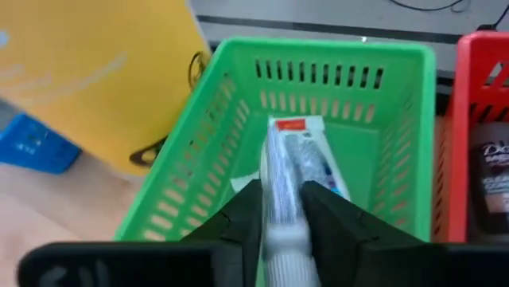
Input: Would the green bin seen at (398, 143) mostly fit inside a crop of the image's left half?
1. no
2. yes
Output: 1
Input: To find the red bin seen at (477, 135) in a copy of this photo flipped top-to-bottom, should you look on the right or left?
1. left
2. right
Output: 2
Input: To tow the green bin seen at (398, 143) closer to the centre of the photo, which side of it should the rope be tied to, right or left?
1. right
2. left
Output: 2
